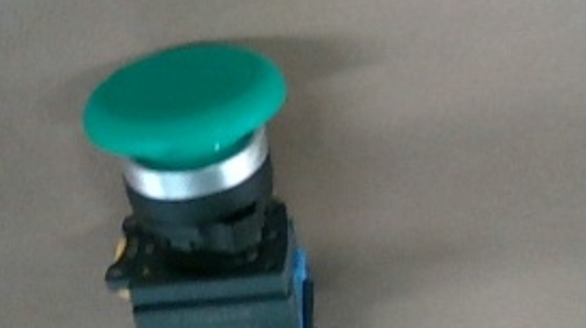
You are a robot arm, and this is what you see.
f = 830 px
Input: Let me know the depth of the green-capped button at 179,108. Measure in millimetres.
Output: 153
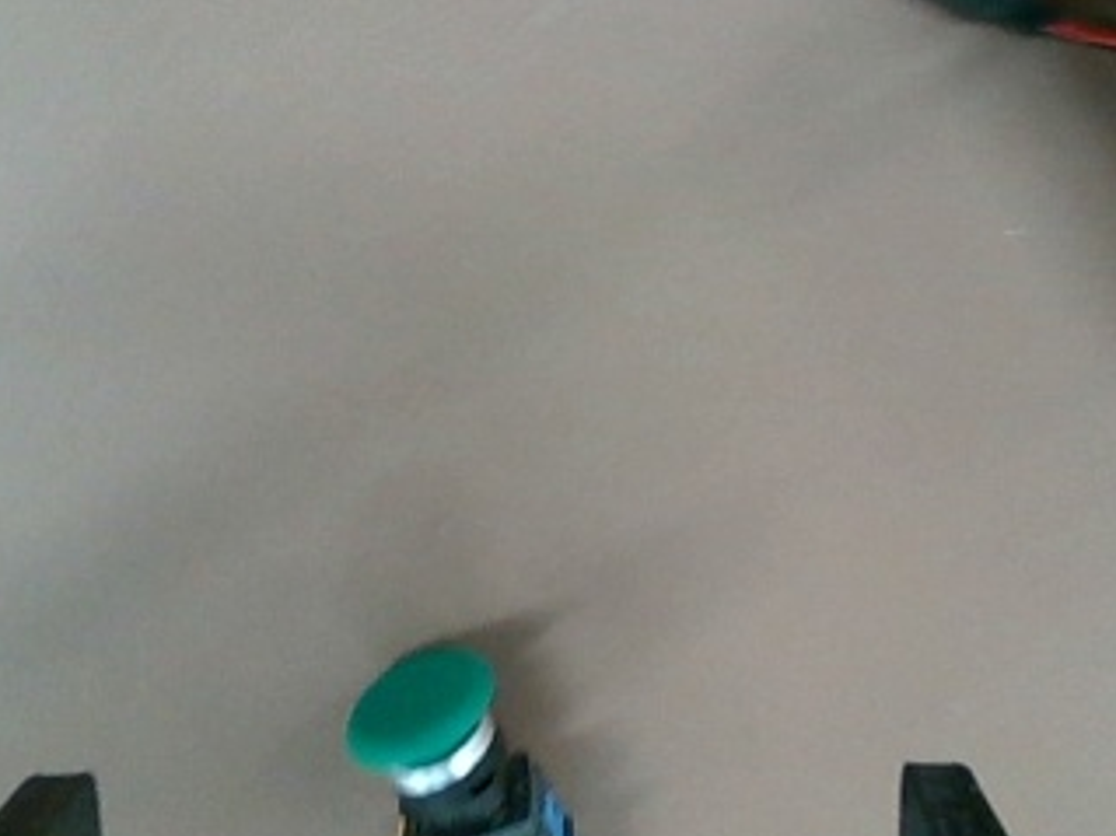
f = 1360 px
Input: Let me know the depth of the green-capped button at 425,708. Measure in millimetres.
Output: 327
